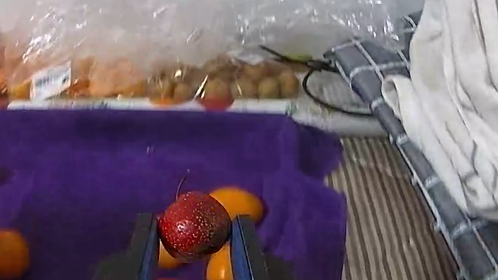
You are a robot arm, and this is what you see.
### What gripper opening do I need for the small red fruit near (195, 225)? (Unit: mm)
My estimate is 22 mm.

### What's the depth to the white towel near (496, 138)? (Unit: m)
0.203 m, roughly.

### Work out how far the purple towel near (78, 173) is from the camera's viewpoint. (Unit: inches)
Close to 12.8 in.

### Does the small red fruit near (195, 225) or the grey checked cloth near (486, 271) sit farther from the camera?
The grey checked cloth, I'd say.

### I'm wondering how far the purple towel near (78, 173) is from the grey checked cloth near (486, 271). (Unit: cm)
It comes to 33.9 cm.

